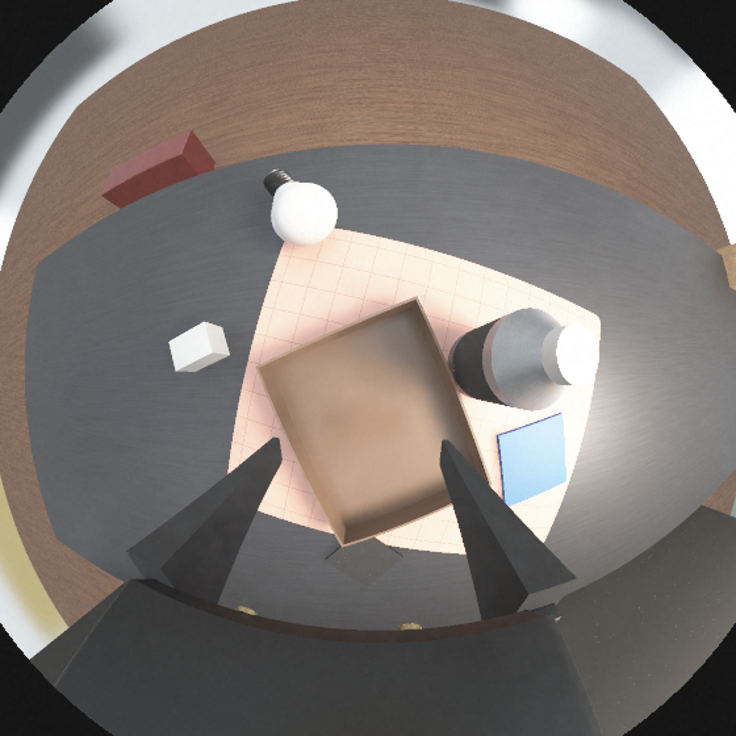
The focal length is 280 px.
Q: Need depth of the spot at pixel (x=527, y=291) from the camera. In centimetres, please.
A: 24
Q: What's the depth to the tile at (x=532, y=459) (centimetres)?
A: 23
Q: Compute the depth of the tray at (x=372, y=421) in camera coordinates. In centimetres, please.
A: 23
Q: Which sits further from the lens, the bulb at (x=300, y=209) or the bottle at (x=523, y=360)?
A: bulb
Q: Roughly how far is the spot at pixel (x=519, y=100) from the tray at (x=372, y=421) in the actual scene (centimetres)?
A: 206
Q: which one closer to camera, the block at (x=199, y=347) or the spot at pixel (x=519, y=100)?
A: block at (x=199, y=347)
